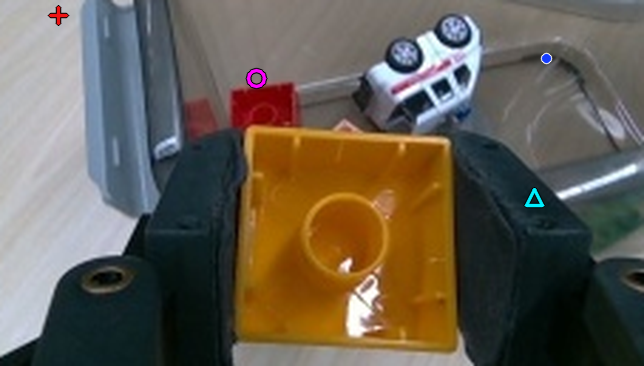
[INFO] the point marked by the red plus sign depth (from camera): 35.9 cm
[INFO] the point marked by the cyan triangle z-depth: 8.3 cm
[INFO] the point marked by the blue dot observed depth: 33.7 cm
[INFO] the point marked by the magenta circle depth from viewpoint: 33.3 cm
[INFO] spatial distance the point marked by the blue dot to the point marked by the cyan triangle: 27.9 cm
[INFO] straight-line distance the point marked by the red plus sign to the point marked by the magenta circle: 13.4 cm
